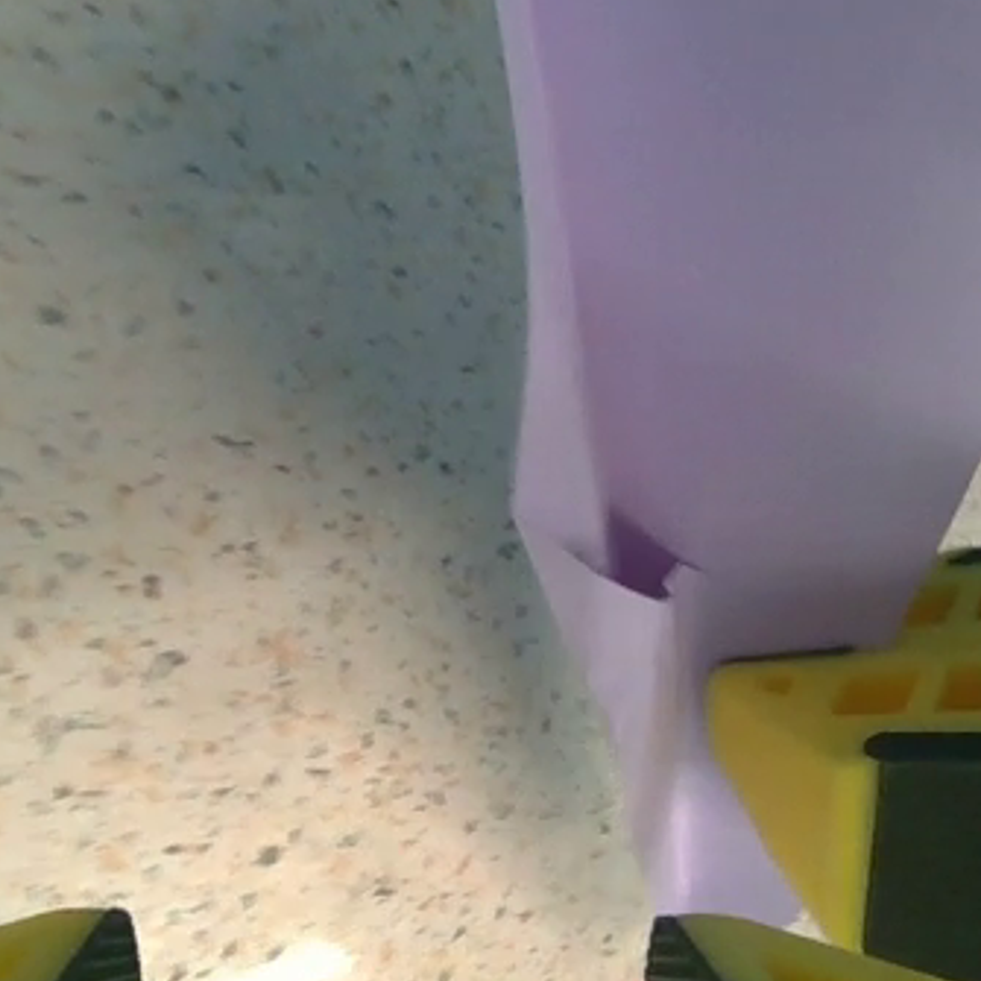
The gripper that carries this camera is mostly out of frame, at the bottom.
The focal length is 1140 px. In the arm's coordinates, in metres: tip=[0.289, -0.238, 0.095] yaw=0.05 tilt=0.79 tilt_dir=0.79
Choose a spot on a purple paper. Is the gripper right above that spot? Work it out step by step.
Purple paper: pixel (833, 95)
Spot straight below the gripper: (32, 802)
Error right in the image ≈ 0.046 m
Error up in the image ≈ 0.080 m
Image right, in the arm's axes = (cos(yaw), sin(yaw)) = (cos(0.05), sin(0.05)) = (0.999, 0.050)
Image up, in the arm's axes = (-sin(yaw), cos(yaw)) = (-0.050, 0.999)
Move = error right * image right + error up * image up = 0.046 * (0.999, 0.050) + 0.080 * (-0.050, 0.999) = (0.042, 0.082) m
Goal = tip + move = (0.289, -0.238) + (0.042, 0.082) = (0.331, -0.156) m
Distance to move = sqrt(0.042^2 + 0.082^2) = 0.092 m
Lined up (within 0.02 m)? 0.092 >= 0.02, so no
